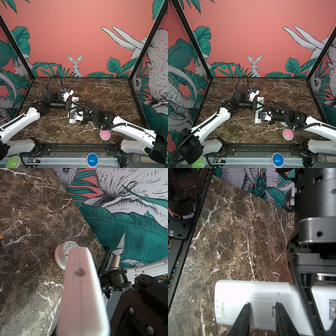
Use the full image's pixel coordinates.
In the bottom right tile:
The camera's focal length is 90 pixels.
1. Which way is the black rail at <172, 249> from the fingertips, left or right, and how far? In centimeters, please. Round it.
Left: 25 centimeters
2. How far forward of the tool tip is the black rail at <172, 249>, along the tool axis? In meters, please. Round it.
0.19 meters
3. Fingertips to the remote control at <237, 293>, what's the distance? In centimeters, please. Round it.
3 centimeters
